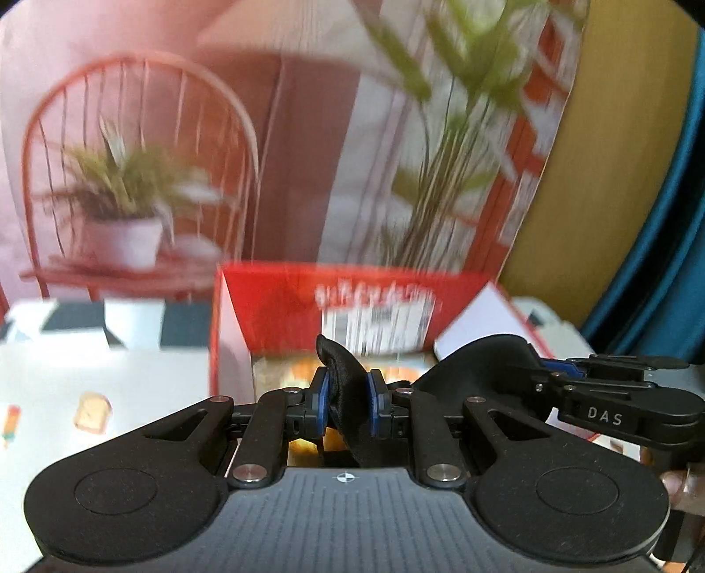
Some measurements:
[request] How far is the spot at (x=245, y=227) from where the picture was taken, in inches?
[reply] The depth is 18.6 in.
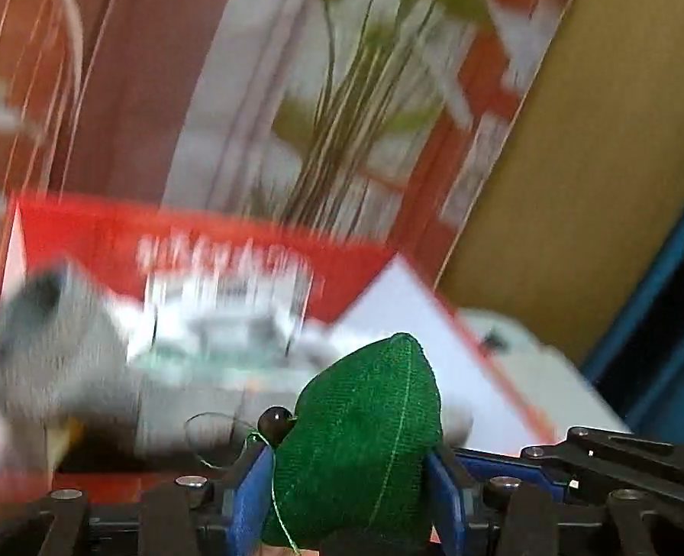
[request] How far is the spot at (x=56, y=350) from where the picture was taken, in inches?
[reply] The depth is 7.9 in.
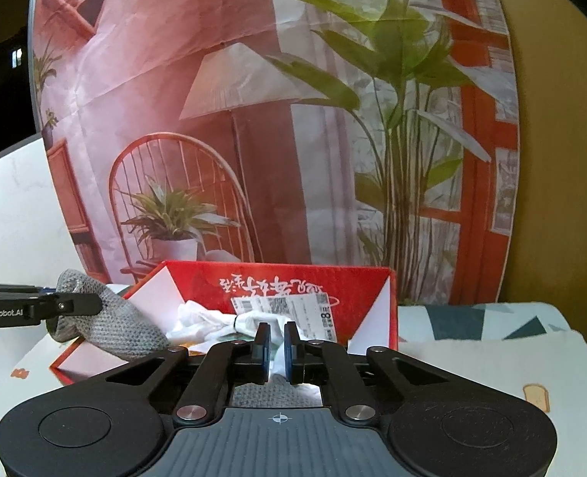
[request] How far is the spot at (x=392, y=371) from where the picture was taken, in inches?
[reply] The depth is 2.8 in.
